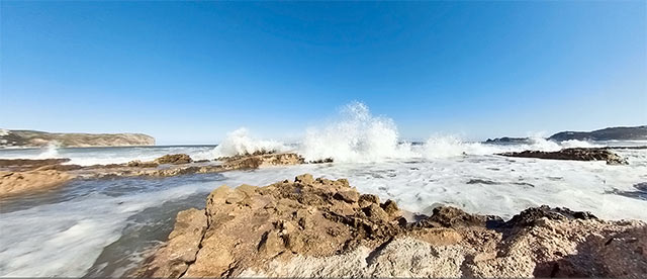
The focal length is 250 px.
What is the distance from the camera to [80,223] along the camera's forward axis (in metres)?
4.42

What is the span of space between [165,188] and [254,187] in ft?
14.4

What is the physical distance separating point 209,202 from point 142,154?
2814cm

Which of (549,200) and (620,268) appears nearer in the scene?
(620,268)

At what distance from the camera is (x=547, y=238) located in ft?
8.10

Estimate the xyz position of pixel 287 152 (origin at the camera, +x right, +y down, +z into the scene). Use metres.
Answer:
(-2.61, 0.92, 18.03)

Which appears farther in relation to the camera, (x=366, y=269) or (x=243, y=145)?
(x=243, y=145)

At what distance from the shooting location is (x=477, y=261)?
2.28 metres

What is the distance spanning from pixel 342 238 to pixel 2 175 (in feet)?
40.0

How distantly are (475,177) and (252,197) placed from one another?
737 centimetres

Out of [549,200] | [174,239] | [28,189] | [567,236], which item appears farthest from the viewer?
[28,189]

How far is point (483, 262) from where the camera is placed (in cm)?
227

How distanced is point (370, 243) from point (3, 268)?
4331 millimetres

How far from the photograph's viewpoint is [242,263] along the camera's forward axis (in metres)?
2.50

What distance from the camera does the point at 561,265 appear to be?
7.04ft

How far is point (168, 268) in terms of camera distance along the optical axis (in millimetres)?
2512

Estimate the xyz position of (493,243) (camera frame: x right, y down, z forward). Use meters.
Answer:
(1.80, 1.10, 2.62)

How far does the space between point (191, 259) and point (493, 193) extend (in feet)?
21.2

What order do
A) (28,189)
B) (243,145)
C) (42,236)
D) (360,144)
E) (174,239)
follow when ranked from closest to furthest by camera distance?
(174,239) < (42,236) < (28,189) < (360,144) < (243,145)

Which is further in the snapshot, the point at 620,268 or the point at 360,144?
the point at 360,144

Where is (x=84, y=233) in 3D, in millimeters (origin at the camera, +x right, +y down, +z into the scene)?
(-3822, 1495, 3957)

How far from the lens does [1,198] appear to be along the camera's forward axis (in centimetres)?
659

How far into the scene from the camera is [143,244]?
3389mm
